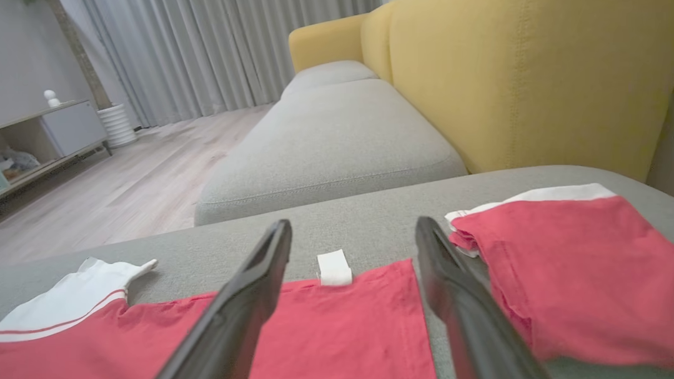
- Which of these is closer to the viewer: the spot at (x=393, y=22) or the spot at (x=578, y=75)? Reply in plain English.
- The spot at (x=578, y=75) sits closer.
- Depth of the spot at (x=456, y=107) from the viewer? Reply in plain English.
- Estimated at 68.4cm.
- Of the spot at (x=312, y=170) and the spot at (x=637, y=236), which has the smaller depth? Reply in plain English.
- Pretty sure it's the spot at (x=637, y=236).
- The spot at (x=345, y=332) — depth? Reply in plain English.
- Depth: 21.2cm.
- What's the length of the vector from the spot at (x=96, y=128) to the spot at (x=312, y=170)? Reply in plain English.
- Somewhere around 278.7cm.
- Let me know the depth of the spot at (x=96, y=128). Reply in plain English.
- I'd estimate 256.6cm.
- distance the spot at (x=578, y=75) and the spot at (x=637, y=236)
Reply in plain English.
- 33.4cm or so.
